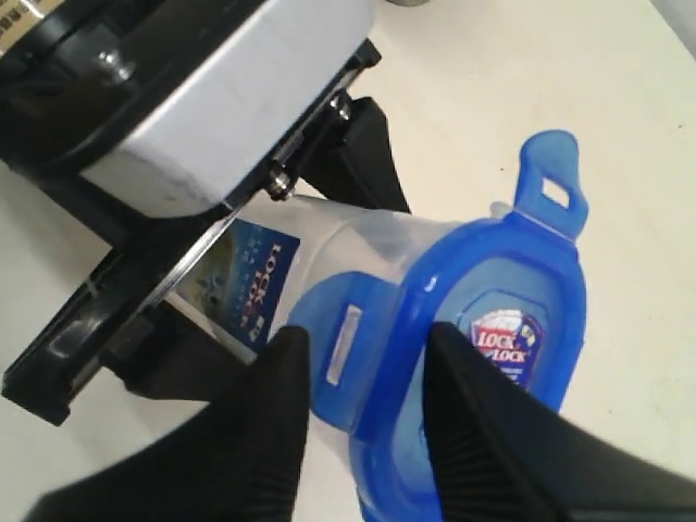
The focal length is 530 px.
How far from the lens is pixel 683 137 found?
1.301 ft

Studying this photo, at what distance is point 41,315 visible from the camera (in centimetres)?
25.0

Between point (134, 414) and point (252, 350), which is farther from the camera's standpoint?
point (134, 414)

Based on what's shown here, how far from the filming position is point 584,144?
368mm

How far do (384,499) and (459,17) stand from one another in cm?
33.0

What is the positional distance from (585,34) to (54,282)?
14.98 inches

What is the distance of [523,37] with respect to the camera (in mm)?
376

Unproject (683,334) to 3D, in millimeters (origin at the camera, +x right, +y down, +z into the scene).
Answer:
(219, 61, 353)

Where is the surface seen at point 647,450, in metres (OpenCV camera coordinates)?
(0.179, 0.126, 0.323)

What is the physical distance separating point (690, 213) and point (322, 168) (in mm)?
327

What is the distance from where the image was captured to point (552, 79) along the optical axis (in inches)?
14.74

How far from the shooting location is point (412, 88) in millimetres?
342

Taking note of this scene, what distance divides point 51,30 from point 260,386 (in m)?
0.094

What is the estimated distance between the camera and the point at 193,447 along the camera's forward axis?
2.71 inches

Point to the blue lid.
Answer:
(489, 295)

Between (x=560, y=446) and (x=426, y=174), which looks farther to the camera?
(x=426, y=174)

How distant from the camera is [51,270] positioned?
10.11 inches

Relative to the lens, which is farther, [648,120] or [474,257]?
[648,120]
